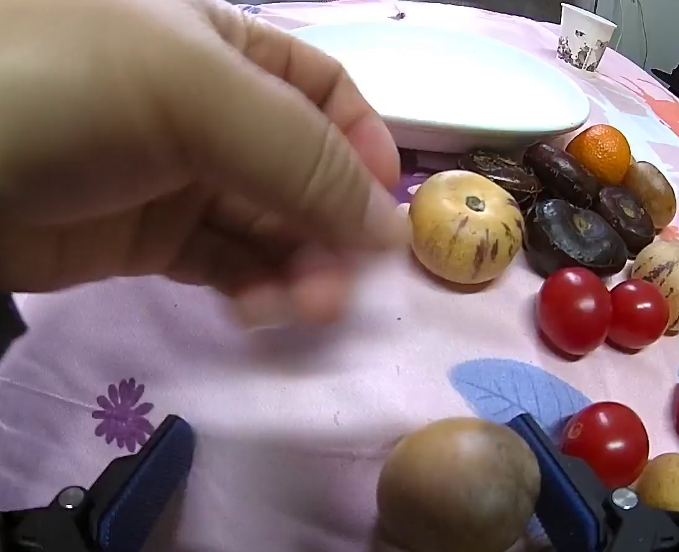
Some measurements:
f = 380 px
(1) how about the point at (317, 361), is it farther than 7 centimeters from the camera
[1] No [2] Yes
Solution: 2
(2) Length of the straight line joining the point at (341, 457) and the point at (642, 494)?
[1] 6.3 centimeters [2] 10.1 centimeters
Solution: 2
(3) What's the camera depth reading for the point at (642, 494)?
[1] 14.7 centimeters [2] 3.9 centimeters [3] 2.0 centimeters [4] 7.6 centimeters
Solution: 4
(4) What's the z-distance of the point at (417, 468) from the camera?
[1] 7.9 centimeters [2] 1.9 centimeters [3] 3.9 centimeters
Solution: 1
